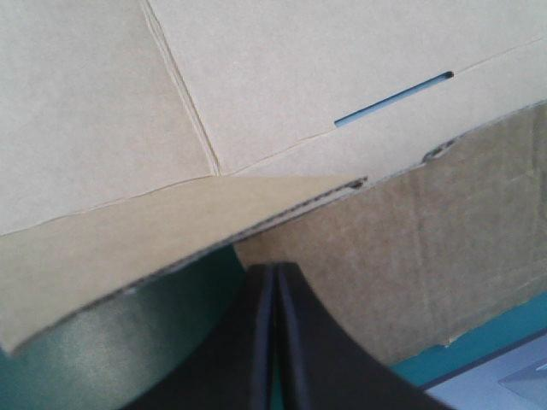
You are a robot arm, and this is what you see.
Question: What's the distance from my viewpoint to pixel (544, 32)? Tell me briefly.
Answer: Pixel (544, 32) has a depth from the camera of 20.1 cm.

Question: How far does pixel (414, 187) lie from the point of view of this shot? Tell me briefly.
Answer: Looking through the camera, pixel (414, 187) is about 18.1 cm away.

Question: Has pixel (340, 359) got more than 4.1 cm of space between it and the camera?
Answer: yes

Question: Camera-to-pixel (186, 33) range? Tell me briefly.
Answer: Pixel (186, 33) is at a depth of 20.0 cm.

Question: What depth would a depth sensor at the camera report for pixel (535, 12)? Tell me briefly.
Answer: The photo places pixel (535, 12) at a depth of 20.3 cm.

Question: Could you estimate how far pixel (403, 120) is from the camera? Answer in a sentence.
Answer: In this image, the depth of pixel (403, 120) is roughly 19.5 cm.

